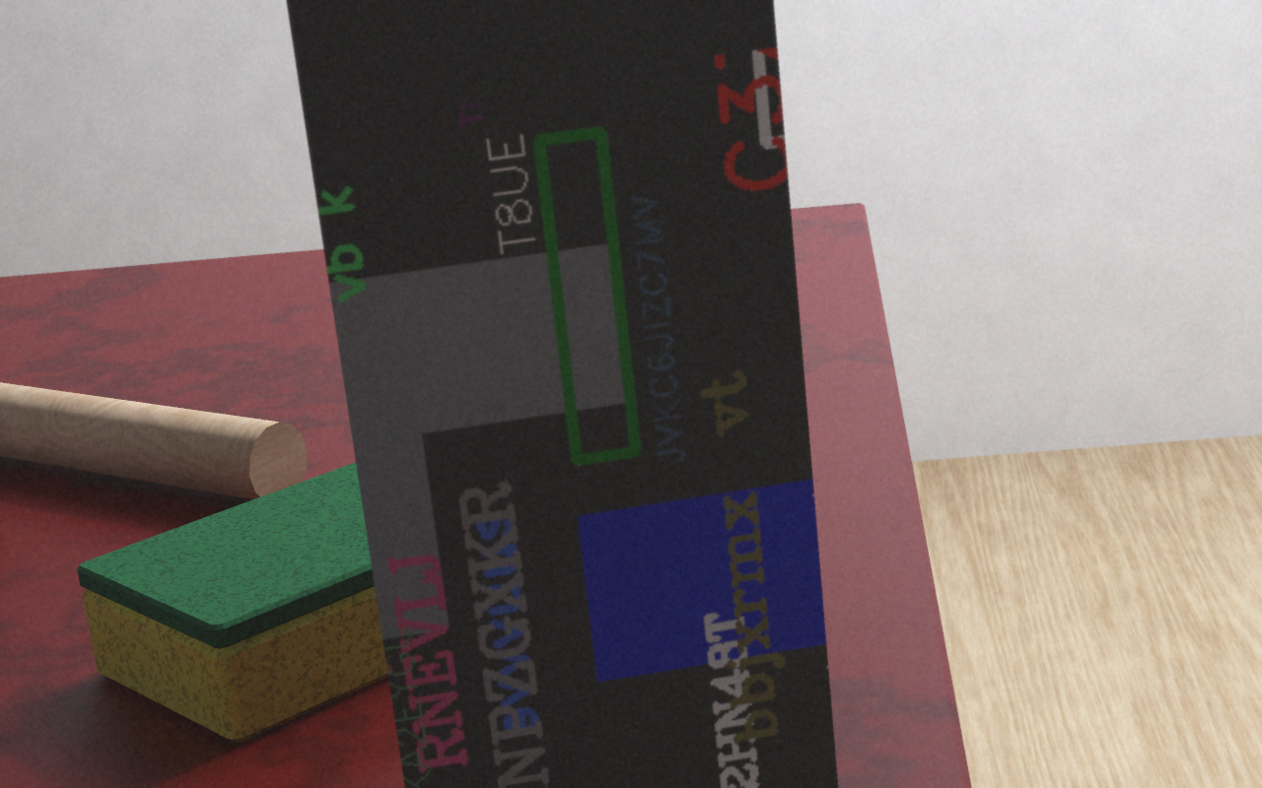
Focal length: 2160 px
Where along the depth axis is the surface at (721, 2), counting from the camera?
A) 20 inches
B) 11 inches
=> B
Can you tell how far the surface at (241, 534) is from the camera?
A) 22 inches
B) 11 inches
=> A
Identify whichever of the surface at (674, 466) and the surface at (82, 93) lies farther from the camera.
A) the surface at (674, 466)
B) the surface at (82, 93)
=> B
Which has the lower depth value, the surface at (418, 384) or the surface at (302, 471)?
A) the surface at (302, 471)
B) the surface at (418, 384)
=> B
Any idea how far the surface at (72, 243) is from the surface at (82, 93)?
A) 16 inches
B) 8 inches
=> B
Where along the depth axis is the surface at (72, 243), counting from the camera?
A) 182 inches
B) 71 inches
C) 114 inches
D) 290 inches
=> C
